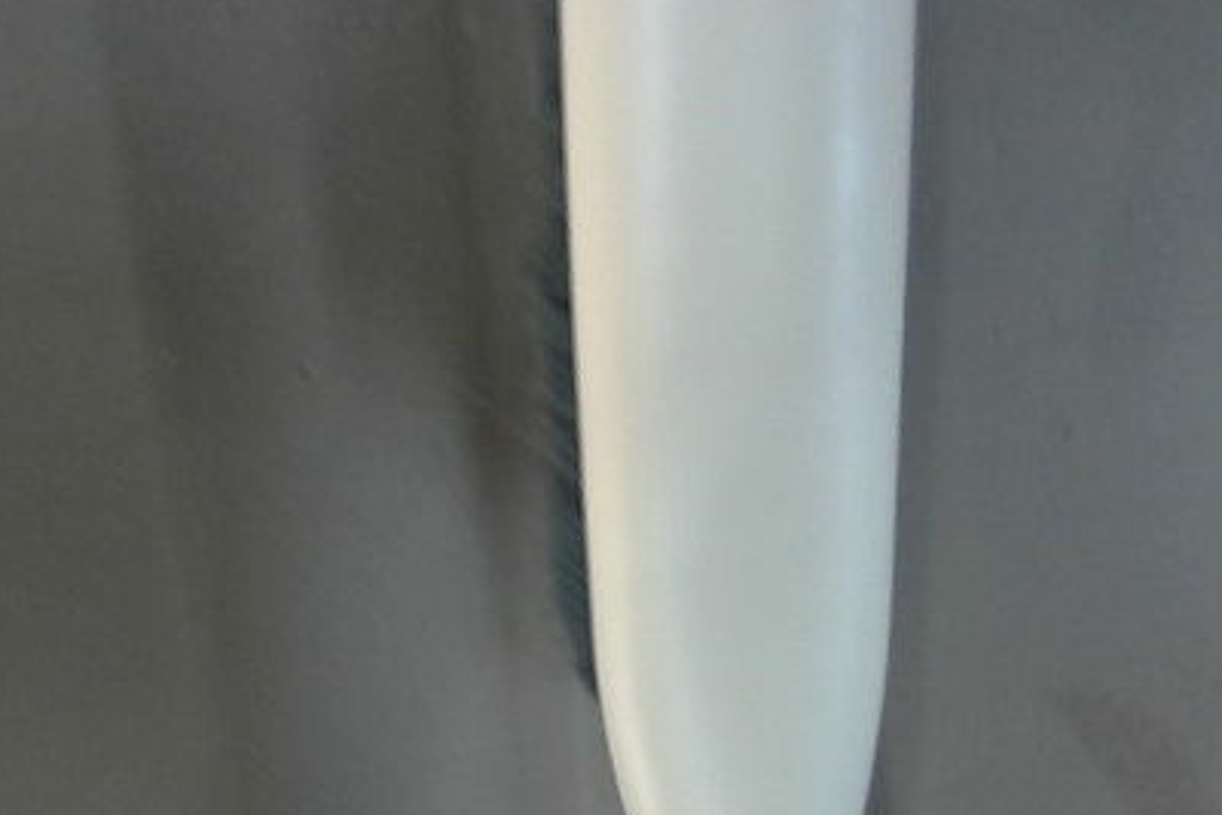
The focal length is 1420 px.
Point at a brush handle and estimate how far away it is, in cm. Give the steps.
Pixel: (731, 346)
Opposite edges: (581, 467), (896, 467)
Apparent size = 896 - 581 = 315 px
True size ≈ 3.8 cm
Depth = focal length · true size / apparent size = 1420 · 3.8 / 315 = 17.1 cm
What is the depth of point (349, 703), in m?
0.226
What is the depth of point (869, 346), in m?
0.164
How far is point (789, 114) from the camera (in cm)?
15.2
